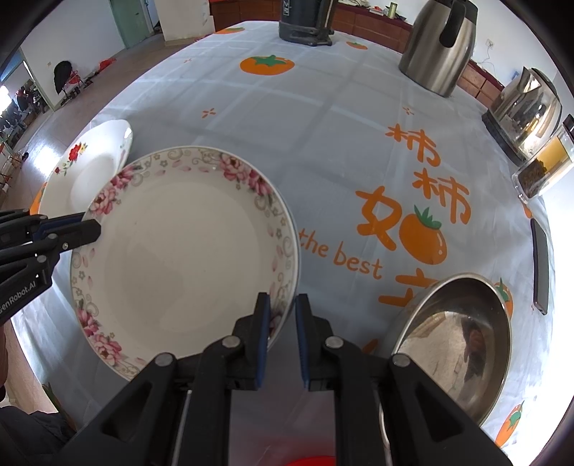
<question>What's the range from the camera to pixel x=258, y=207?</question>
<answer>14.7 centimetres</answer>
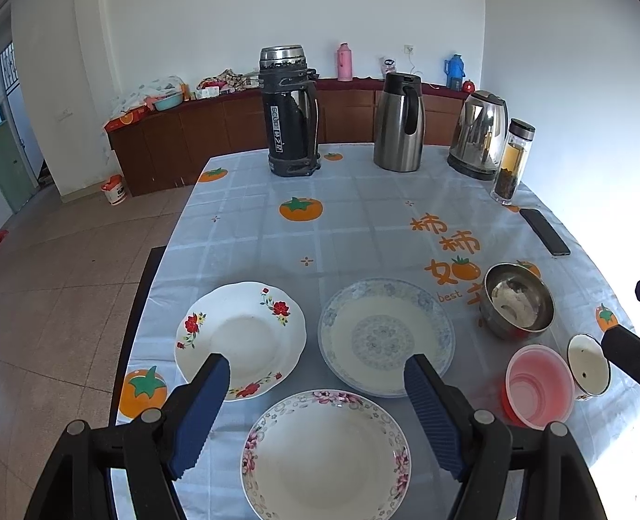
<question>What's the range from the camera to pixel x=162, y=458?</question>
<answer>5.5 centimetres</answer>
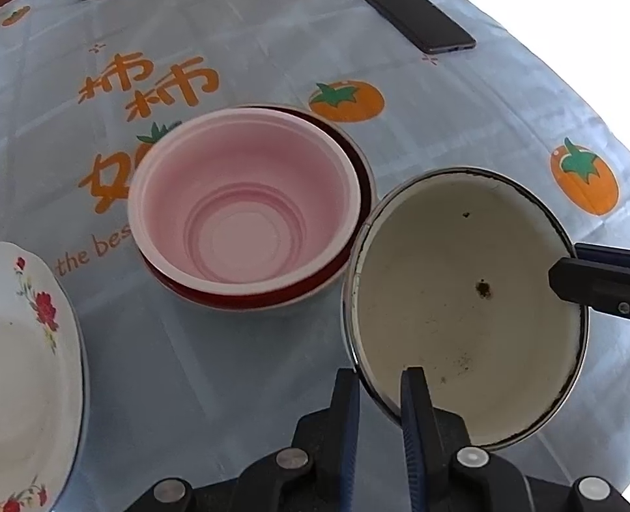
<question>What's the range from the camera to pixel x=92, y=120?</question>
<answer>30.3 centimetres</answer>
